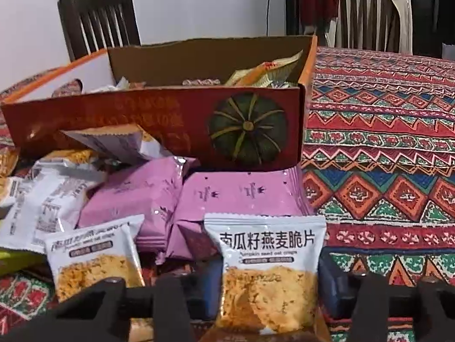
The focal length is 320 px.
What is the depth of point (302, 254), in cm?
12.8
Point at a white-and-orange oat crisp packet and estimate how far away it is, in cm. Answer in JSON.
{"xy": [268, 268], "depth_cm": 12.3}
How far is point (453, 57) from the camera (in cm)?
302.3
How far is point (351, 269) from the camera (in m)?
0.17
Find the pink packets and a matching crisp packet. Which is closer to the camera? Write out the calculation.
Pink packets: pixel (235, 196), depth ~ 19.1 cm
Matching crisp packet: pixel (93, 256), depth ~ 14.2 cm
Comparison: 14.2 < 19.1
Closer to the camera: matching crisp packet
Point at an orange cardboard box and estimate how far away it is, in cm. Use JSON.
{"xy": [167, 127], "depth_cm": 23.1}
